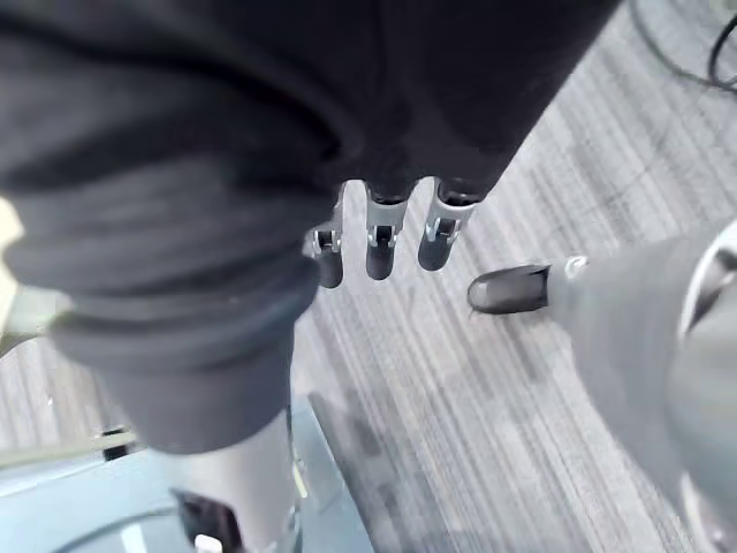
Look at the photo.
Seen from the camera, point x=302, y=95 lies at a depth of 4.8 cm.
The camera is separated from point x=223, y=459 by 6.9 cm.
Point x=721, y=472 sits 14.9 cm from the camera.
Looking at point x=153, y=512 and point x=714, y=134, the camera sits closer to point x=153, y=512.
In camera coordinates, point x=341, y=483 has a depth of 53.3 cm.
